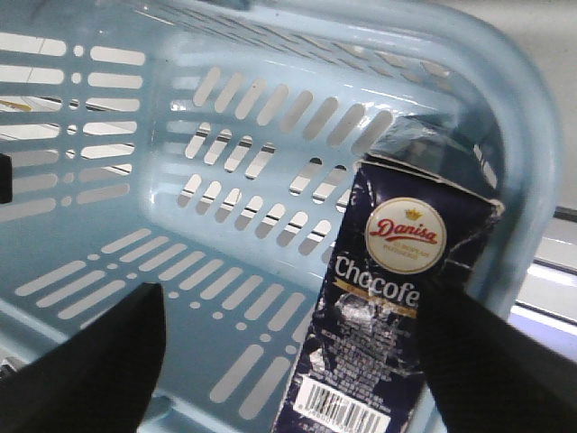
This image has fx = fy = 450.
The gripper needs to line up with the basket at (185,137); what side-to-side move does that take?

left: 77 mm

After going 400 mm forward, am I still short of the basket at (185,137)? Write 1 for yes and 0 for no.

0

